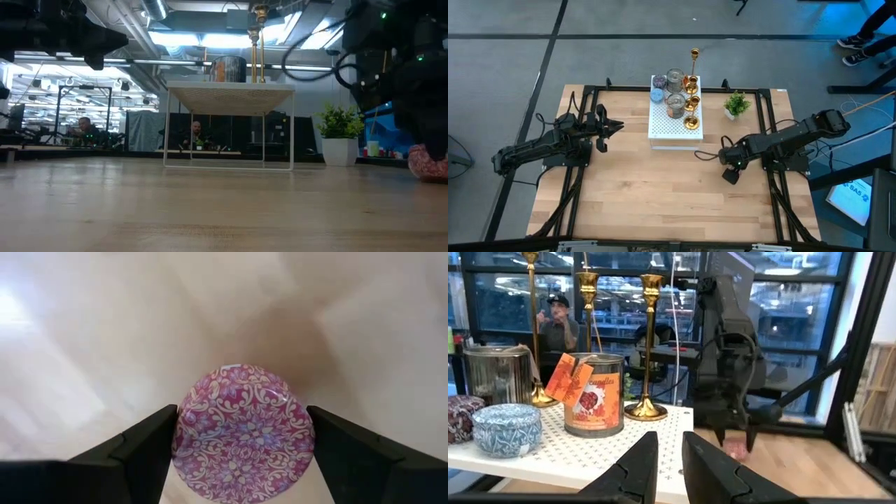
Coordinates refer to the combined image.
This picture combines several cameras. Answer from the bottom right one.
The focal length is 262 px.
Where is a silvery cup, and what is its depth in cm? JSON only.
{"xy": [498, 374], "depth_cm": 31.2}
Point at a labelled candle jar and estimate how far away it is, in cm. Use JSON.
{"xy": [595, 394], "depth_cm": 29.7}
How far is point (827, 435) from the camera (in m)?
0.73
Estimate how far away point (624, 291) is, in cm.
340.7
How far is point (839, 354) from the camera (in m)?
0.68
